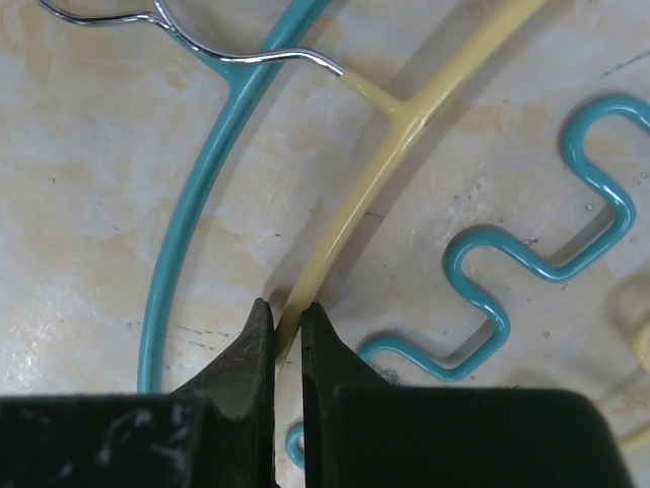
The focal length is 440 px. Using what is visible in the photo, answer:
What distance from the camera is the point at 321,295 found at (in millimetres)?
149

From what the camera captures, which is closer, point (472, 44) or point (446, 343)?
point (472, 44)

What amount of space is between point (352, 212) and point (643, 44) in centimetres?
8.6

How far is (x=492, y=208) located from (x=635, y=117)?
4.3 centimetres

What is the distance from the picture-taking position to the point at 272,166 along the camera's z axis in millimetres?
135

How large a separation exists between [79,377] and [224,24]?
14.6cm

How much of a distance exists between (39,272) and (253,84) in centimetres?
10.7

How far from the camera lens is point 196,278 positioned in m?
0.15

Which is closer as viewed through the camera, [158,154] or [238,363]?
[238,363]

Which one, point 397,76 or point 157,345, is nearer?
point 397,76

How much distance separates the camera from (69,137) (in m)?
0.14

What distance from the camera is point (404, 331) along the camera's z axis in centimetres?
15.1

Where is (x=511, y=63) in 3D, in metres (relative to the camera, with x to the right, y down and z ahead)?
(0.050, -0.048, 0.119)

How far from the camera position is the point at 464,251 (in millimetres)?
137

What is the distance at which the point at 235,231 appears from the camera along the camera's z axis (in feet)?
0.47

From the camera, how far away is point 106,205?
14.5 centimetres

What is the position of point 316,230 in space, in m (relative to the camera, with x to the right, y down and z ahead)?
(-0.003, -0.004, 0.141)
